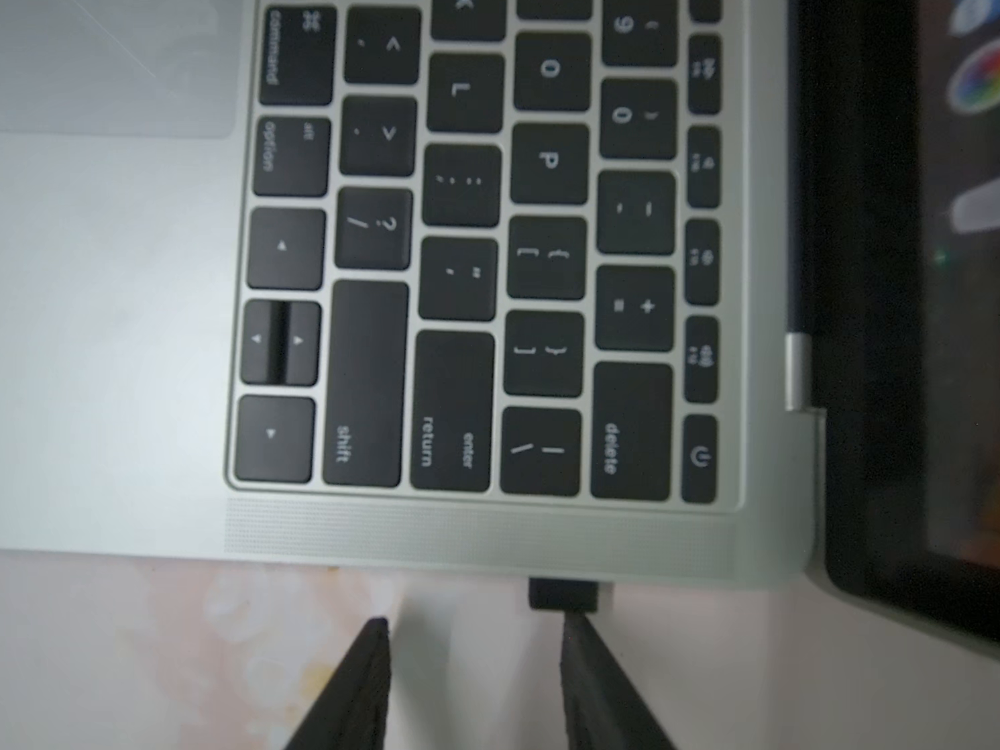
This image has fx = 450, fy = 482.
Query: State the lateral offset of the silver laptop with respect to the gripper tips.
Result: left 1.5 inches
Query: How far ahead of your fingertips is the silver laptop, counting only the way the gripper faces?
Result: about 1.3 inches
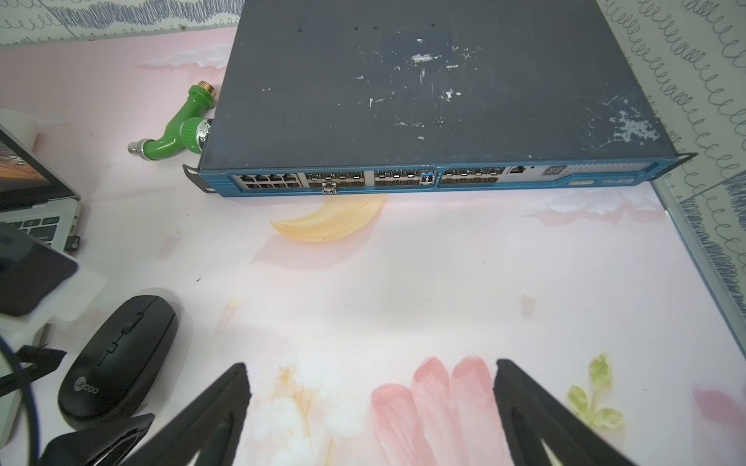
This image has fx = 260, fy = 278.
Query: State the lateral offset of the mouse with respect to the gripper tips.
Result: left 7.9 inches
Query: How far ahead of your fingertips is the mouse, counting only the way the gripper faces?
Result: about 2.7 inches
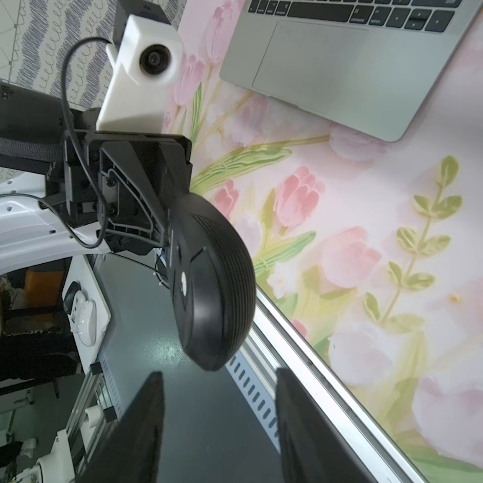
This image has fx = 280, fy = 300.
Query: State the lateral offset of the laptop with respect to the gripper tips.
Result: right 5.5 inches
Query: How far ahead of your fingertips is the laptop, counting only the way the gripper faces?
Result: about 12.0 inches
